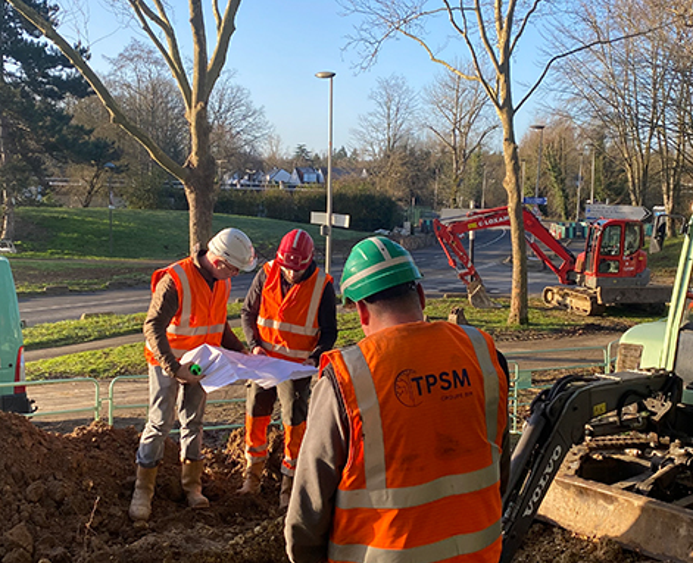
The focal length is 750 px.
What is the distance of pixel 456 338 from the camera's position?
8.77 ft

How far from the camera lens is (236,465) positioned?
7.13 m

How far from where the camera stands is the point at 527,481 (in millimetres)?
4785

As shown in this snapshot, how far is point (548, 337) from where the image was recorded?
1735 cm

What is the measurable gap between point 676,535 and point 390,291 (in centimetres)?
392

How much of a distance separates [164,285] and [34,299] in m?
21.4

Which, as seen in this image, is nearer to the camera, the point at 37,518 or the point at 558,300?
the point at 37,518

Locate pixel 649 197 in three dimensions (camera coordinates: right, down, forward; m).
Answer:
(23.28, -6.42, 57.40)

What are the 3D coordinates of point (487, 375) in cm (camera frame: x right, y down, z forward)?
(52, 34, 272)

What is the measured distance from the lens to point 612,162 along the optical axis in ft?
196

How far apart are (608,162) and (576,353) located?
48525 millimetres

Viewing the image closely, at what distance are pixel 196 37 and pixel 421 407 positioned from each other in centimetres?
1097

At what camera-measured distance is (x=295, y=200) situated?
2018 inches

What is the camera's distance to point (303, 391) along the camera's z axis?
6078mm

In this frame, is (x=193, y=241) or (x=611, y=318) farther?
(x=611, y=318)

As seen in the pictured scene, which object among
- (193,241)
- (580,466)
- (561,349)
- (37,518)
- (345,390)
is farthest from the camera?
(561,349)

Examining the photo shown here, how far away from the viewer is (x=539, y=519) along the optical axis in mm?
6349

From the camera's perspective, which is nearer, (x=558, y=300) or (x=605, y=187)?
(x=558, y=300)

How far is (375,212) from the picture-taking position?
5277 cm

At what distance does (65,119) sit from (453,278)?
1953cm

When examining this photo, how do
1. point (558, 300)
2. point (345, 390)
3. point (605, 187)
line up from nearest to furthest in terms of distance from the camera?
point (345, 390), point (558, 300), point (605, 187)

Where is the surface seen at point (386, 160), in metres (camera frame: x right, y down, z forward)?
(3.38, -10.21, 63.81)

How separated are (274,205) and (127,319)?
103ft
